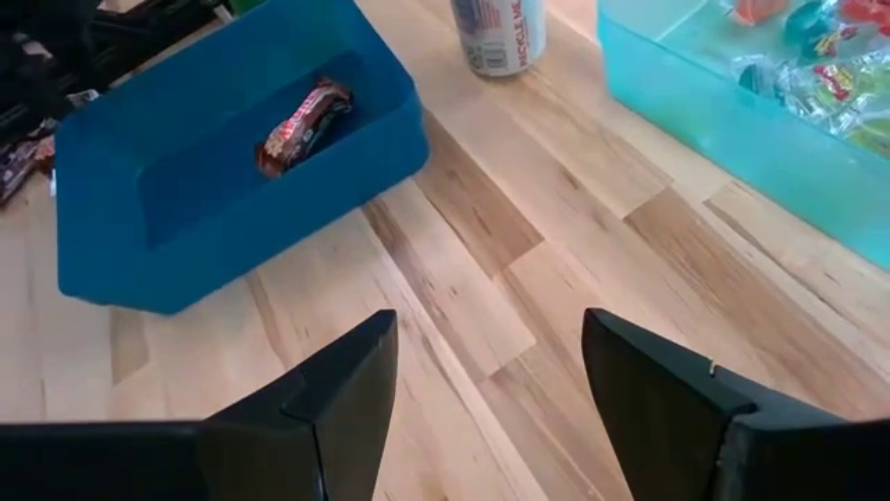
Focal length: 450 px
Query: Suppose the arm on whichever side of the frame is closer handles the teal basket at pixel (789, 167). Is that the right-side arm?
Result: Yes.
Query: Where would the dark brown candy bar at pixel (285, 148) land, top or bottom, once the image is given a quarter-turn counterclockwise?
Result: Bottom.
